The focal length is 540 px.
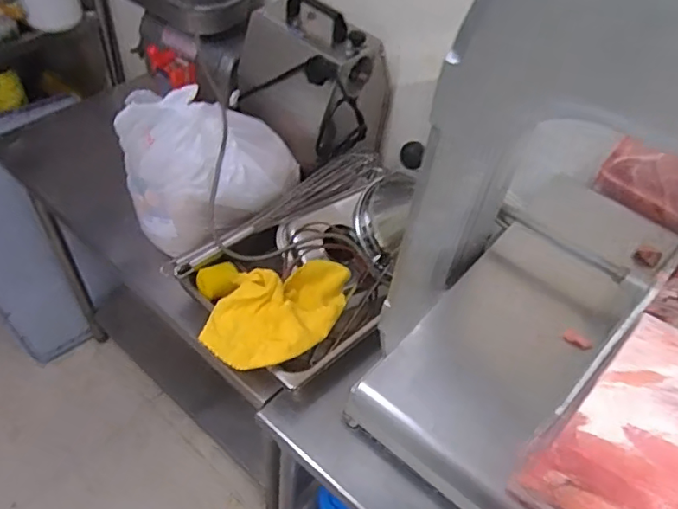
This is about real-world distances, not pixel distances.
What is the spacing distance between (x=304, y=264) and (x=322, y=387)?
22.6 centimetres

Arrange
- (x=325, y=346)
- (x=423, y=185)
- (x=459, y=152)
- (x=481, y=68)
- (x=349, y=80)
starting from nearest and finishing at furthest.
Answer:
(x=481, y=68) < (x=459, y=152) < (x=423, y=185) < (x=325, y=346) < (x=349, y=80)

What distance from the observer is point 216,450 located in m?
1.621

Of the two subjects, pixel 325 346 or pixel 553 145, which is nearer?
pixel 553 145

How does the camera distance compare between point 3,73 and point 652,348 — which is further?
point 3,73

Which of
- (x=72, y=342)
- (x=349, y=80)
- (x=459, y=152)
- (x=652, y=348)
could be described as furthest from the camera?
(x=72, y=342)

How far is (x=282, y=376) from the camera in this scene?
84.2cm

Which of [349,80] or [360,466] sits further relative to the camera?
[349,80]

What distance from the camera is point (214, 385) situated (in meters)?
1.668

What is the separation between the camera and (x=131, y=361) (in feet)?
6.071

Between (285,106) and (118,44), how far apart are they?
3.873 ft

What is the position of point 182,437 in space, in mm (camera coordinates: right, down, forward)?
(-520, 610, 1705)

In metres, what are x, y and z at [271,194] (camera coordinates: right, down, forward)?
(-0.131, -0.106, 1.055)

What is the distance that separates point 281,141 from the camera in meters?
1.165

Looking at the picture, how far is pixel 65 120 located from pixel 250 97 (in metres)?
0.577

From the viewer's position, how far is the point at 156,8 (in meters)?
1.292

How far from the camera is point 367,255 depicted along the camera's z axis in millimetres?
1020

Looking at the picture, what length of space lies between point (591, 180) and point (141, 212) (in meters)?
0.762

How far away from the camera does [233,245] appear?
39.02 inches

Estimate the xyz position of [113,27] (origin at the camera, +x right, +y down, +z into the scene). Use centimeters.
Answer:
(-77.6, -75.5, 195.8)

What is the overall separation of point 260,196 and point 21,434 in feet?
4.329

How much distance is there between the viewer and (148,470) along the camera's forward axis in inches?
64.83

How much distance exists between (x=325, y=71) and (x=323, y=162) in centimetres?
18.8
